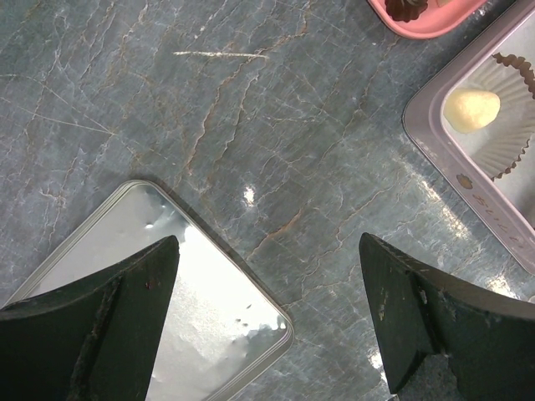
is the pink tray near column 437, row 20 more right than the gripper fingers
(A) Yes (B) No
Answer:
(A)
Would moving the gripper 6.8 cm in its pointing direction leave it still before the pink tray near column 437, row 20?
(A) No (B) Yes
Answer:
(B)
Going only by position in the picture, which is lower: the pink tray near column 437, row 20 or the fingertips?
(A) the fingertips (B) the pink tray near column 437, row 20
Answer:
(A)
